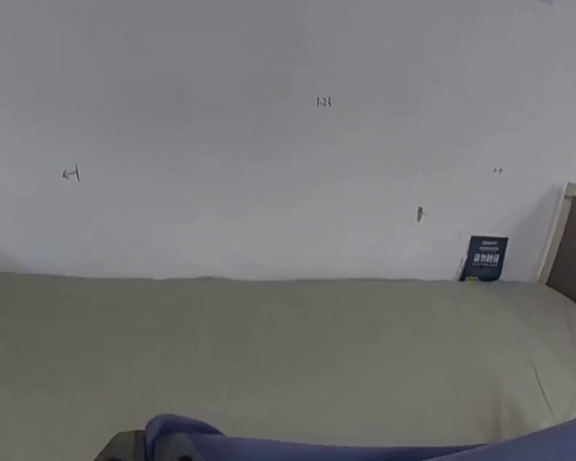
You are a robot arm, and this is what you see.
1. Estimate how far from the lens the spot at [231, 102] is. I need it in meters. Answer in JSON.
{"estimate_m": 0.986}
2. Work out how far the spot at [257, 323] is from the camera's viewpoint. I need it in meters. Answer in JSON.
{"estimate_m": 0.905}
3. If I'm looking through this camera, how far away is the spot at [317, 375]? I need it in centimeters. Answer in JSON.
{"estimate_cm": 77.2}
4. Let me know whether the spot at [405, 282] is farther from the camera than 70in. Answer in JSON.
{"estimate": false}
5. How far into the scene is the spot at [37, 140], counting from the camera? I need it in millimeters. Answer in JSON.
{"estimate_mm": 895}
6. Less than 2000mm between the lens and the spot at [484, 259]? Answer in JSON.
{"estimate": true}
